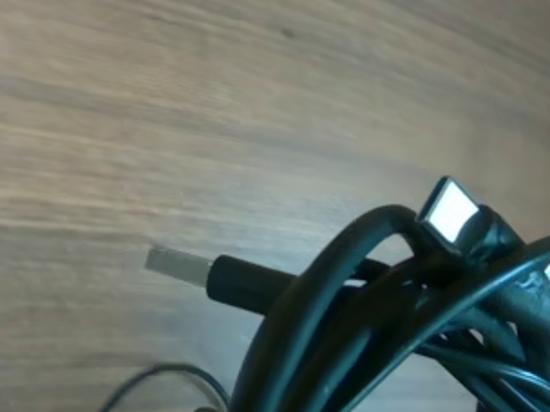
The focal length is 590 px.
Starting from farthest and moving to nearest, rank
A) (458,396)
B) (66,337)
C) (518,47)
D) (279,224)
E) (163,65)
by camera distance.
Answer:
1. (518,47)
2. (458,396)
3. (279,224)
4. (163,65)
5. (66,337)

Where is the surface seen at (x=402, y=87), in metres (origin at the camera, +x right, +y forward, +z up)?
(0.076, 0.362, 0.071)

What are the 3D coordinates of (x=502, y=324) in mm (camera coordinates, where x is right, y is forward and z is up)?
(39, 103, -21)

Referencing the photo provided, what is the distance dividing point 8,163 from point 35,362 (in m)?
0.082

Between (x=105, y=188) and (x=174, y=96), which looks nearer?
(x=105, y=188)

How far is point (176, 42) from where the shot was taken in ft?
0.911

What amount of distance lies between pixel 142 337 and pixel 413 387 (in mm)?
180

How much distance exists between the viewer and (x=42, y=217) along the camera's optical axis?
0.238 metres

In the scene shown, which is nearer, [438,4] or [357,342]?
[357,342]

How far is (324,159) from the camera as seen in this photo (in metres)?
0.325

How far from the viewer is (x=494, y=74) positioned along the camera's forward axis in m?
0.414

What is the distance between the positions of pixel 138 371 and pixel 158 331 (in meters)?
0.020

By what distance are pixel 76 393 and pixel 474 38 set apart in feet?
1.085

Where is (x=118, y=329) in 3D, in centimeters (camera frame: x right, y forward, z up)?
(-6.9, 25.4, -5.5)

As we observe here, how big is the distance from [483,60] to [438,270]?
1.152 ft

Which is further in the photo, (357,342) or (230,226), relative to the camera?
(230,226)

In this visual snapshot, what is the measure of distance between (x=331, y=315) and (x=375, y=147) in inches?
10.60

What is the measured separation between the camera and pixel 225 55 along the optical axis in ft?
0.961

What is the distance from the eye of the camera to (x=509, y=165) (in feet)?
1.374

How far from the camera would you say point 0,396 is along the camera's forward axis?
0.225m

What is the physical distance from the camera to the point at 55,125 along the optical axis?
0.799 feet

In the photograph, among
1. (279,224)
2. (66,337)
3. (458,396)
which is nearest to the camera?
(66,337)

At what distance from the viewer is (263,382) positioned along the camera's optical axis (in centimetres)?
7.7
